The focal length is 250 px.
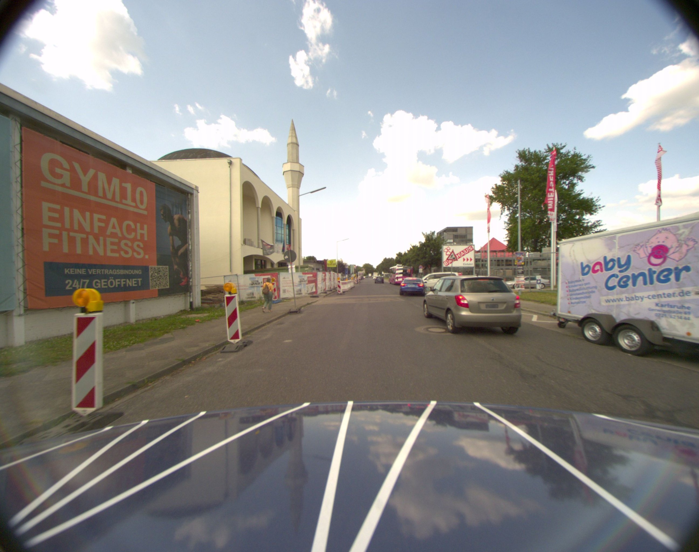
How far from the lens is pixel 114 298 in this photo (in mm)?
10707

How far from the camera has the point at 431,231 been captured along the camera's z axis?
47.6 metres

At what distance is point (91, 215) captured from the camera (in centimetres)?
986

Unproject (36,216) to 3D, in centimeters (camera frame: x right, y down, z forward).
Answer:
(-1050, -206, 819)

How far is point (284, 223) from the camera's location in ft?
111

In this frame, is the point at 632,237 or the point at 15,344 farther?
the point at 15,344

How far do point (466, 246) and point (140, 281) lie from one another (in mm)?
32935

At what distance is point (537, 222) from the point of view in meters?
37.7

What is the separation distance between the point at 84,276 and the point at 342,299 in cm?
1302

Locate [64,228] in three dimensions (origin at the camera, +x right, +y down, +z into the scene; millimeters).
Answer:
(-10453, -1819, 8955)

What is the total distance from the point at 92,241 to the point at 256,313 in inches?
273

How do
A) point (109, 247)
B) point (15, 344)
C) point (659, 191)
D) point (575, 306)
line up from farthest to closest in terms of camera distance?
point (659, 191), point (109, 247), point (15, 344), point (575, 306)

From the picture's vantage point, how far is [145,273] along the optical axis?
40.2 feet

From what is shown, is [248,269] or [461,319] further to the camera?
[248,269]

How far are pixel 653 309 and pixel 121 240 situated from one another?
1738 cm

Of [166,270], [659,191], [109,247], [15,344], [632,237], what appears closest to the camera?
[632,237]

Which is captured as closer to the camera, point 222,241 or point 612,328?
point 612,328

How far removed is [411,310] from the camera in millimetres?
11871

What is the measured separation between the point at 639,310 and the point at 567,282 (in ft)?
5.91

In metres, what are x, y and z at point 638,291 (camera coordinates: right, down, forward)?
(5.64, 0.25, 4.81)

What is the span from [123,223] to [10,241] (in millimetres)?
3808

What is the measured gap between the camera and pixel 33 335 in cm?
831

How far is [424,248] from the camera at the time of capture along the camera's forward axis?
46413 millimetres
